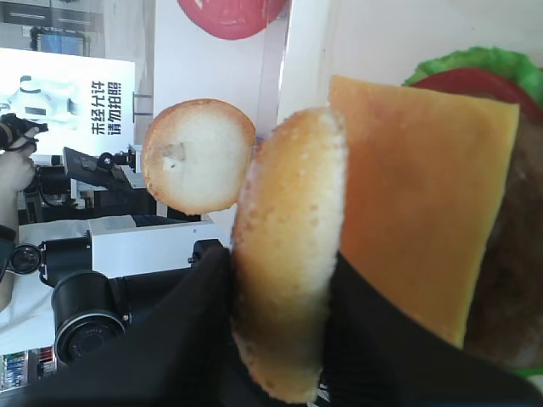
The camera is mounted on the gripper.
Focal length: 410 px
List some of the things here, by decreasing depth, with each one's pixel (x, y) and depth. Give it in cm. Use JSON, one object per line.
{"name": "white sign", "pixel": [86, 103], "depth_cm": 292.9}
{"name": "red tomato slice", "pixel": [467, 80], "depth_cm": 14.6}
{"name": "orange cheese slice", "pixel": [428, 170], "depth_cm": 13.8}
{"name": "green lettuce leaf", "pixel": [517, 68], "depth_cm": 13.8}
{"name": "brown burger patty", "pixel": [505, 322], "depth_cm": 12.6}

